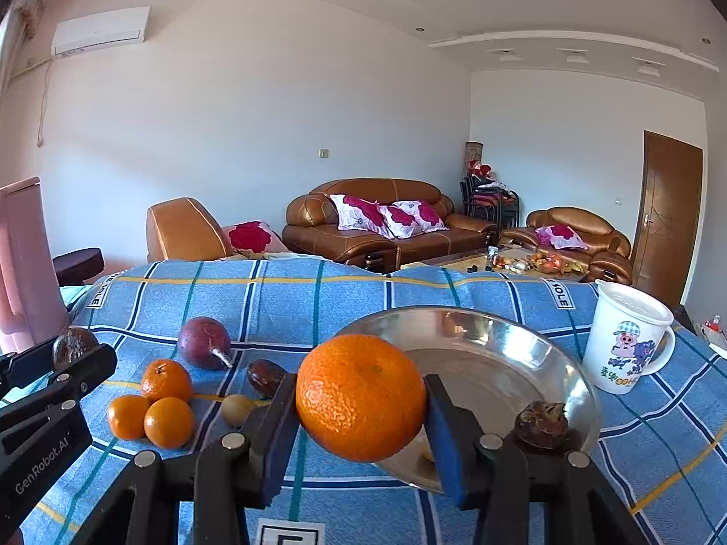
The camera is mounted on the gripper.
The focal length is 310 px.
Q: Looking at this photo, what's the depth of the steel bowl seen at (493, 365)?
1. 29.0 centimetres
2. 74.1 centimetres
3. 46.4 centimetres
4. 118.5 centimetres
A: 1
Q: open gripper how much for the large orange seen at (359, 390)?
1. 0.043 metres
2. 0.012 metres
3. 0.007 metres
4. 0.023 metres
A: 1
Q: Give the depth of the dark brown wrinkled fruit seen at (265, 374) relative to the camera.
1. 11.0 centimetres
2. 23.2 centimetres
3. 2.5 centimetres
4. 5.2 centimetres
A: 2
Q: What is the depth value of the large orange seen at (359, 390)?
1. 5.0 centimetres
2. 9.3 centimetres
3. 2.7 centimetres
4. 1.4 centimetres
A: 2
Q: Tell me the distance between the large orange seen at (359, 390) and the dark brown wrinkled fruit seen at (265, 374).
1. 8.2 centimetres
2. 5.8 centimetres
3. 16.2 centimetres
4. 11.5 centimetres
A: 3
